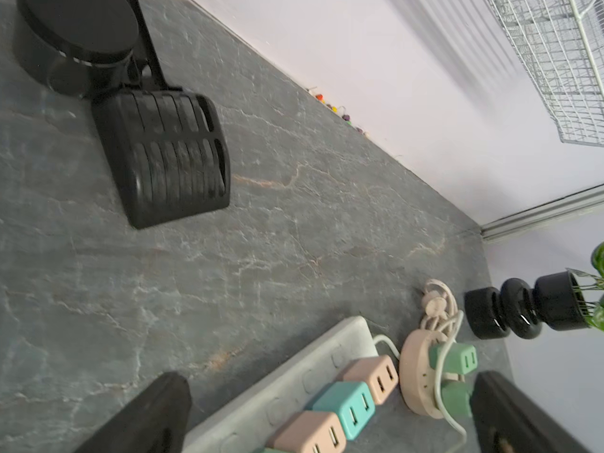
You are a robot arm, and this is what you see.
Which would the camera see as farther away: the spot at (87,180) or the spot at (338,235)?

The spot at (338,235)

Has the spot at (310,389) got more than 20 centimeters of space between it and the camera? Yes or no?

Yes

How far off is the spot at (301,150) from whoever took this picture?

42.6 centimeters

